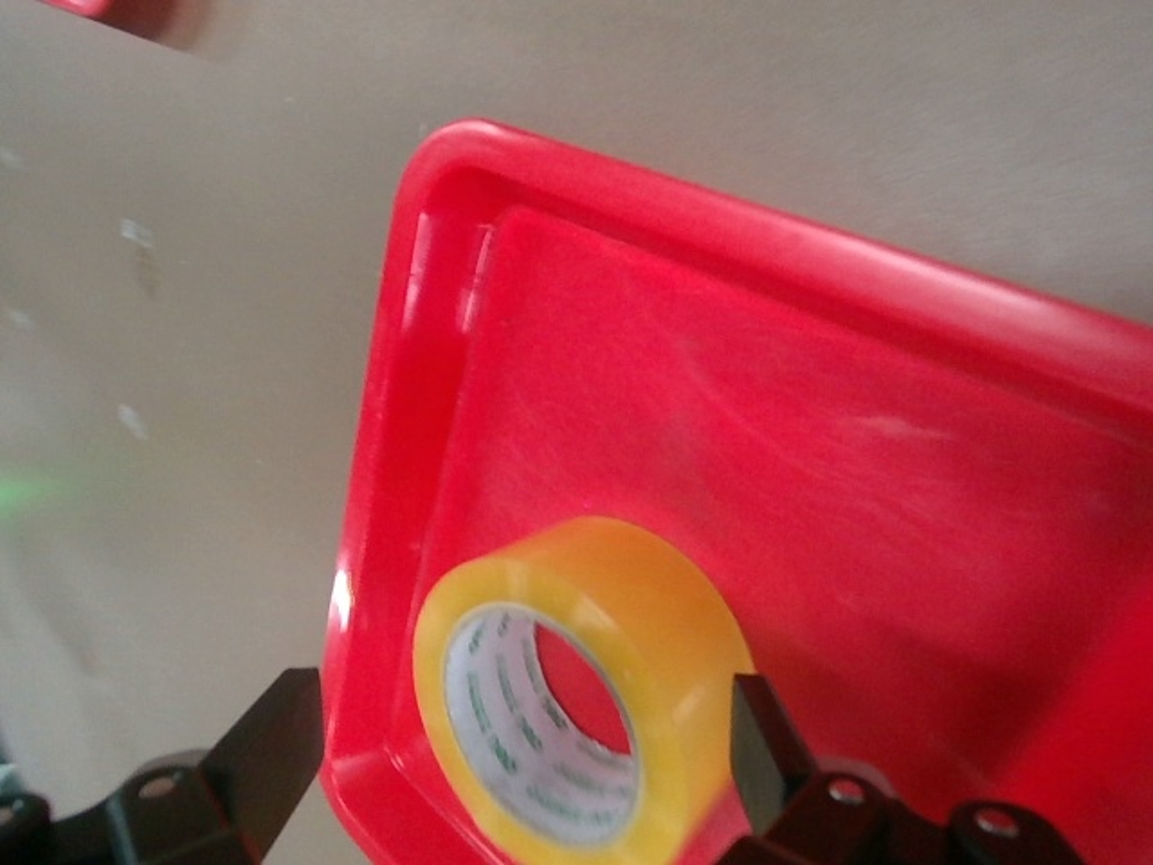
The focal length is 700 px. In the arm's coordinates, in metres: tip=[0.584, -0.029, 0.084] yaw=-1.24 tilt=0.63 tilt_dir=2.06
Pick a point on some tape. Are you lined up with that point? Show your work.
Tape: pixel (577, 692)
Where the gripper would land if it went straight down: (634, 615)
Offset right in the picture ≈ -0.049 m
Offset up in the picture ≈ -0.063 m
Picture right, in the arm's axes = (cos(yaw), sin(yaw)) = (cos(-1.24), sin(-1.24)) = (0.325, -0.946)
Picture up, in the arm's axes = (-sin(yaw), cos(yaw)) = (0.946, 0.325)
Move = offset right · picture right + offset up · picture up = -0.049 · (0.325, -0.946) + (-0.063) · (0.946, 0.325) = (-0.076, 0.026) m
Goal = tip + move = (0.584, -0.029) + (-0.076, 0.026) = (0.508, -0.003) m
Length of the move = √((-0.076)² + 0.026²) = 0.080 m
Lined up (within 0.02 m)? 0.080 ≥ 0.02, so no
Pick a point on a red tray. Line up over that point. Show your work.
Red tray: pixel (865, 469)
Where the gripper would land if it went straight down: (634, 615)
Offset right in the picture ≈ 0.053 m
Offset up in the picture ≈ 0.042 m
Picture right, in the arm's axes = (cos(yaw), sin(yaw)) = (cos(-1.24), sin(-1.24)) = (0.325, -0.946)
Picture up, in the arm's axes = (-sin(yaw), cos(yaw)) = (0.946, 0.325)
Move = offset right · picture right + offset up · picture up = 0.053 · (0.325, -0.946) + 0.042 · (0.946, 0.325) = (0.057, -0.036) m
Goal = tip + move = (0.584, -0.029) + (0.057, -0.036) = (0.641, -0.065) m
Length of the move = √(0.057² + (-0.036)²) = 0.067 m
Lined up to begin with (within 0.02 m)? 0.067 ≥ 0.02, so no
